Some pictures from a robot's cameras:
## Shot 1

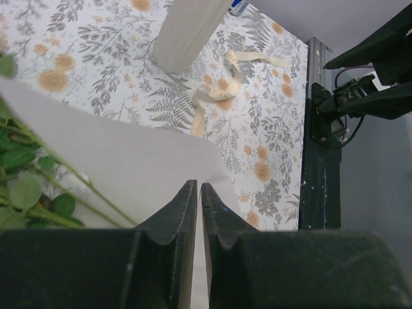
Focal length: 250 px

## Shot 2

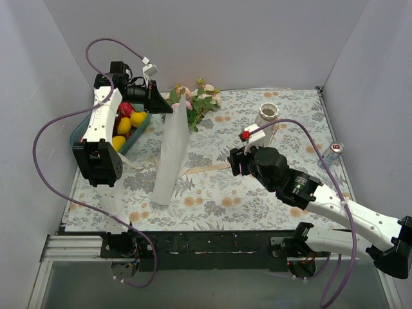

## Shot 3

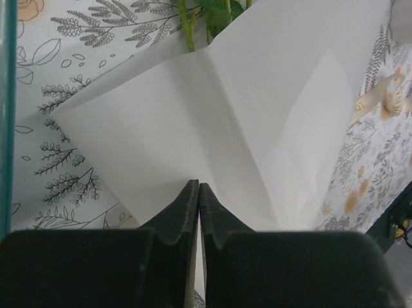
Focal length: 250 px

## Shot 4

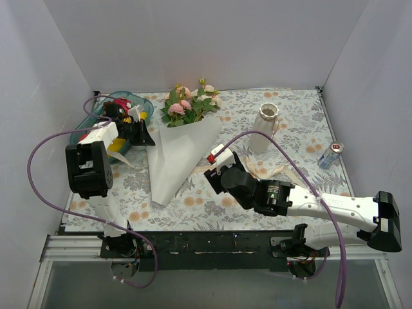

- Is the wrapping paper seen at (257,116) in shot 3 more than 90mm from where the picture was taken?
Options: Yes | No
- Yes
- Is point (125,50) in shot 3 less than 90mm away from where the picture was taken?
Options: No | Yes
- No
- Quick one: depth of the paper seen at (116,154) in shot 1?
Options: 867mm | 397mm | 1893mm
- 397mm
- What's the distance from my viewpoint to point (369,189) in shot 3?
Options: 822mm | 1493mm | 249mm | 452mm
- 452mm
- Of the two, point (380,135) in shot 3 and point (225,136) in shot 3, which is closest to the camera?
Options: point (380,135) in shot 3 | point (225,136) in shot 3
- point (225,136) in shot 3
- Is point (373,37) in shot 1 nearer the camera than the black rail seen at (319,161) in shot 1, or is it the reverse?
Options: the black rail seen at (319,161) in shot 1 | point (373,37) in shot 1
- point (373,37) in shot 1
